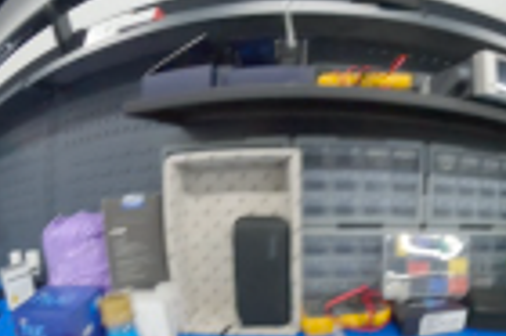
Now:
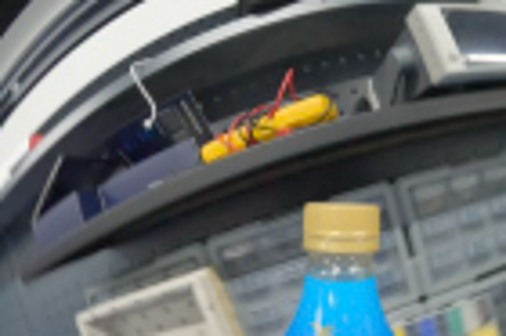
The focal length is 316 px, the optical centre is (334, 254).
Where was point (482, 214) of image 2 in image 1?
[474, 186]
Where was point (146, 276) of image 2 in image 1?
[237, 145]
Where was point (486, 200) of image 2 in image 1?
[480, 177]
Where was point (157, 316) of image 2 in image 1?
[233, 178]
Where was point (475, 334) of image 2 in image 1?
[453, 260]
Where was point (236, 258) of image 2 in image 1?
[311, 155]
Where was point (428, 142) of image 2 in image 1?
[449, 132]
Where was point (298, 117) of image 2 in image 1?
[393, 82]
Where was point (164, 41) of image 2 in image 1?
out of view
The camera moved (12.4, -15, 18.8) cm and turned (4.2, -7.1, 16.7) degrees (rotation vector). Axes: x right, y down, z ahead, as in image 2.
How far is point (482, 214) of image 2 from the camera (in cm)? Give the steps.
In image 1: (474, 186)
Lens distortion: too large to triangulate
Depth ≈ 45.8 cm
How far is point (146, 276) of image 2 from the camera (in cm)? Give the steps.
In image 1: (237, 145)
Lens distortion: too large to triangulate
Depth ≈ 44.1 cm
